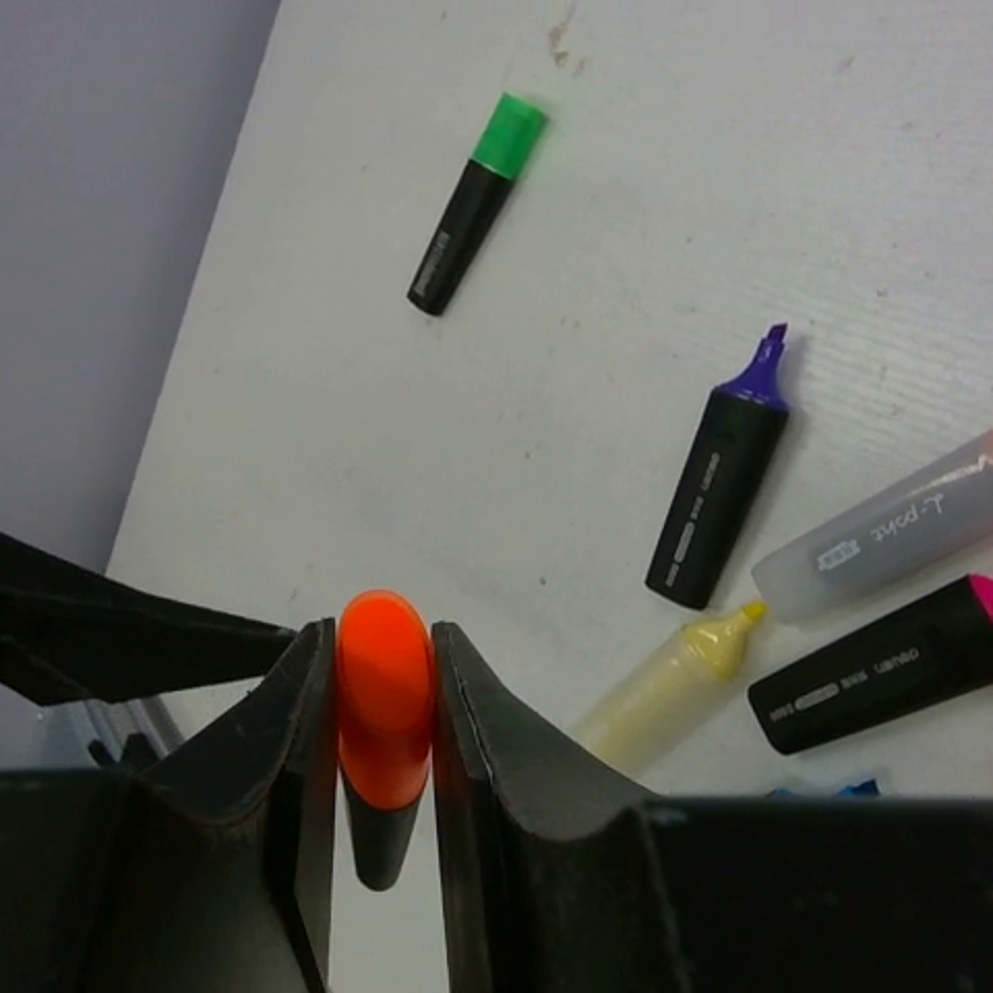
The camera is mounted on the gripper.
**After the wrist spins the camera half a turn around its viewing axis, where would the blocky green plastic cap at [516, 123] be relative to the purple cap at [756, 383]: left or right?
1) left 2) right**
2)

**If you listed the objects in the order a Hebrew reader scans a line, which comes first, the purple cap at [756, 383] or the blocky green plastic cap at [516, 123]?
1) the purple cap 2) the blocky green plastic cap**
1)

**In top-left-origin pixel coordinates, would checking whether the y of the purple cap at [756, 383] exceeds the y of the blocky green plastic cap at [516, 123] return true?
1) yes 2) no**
1)

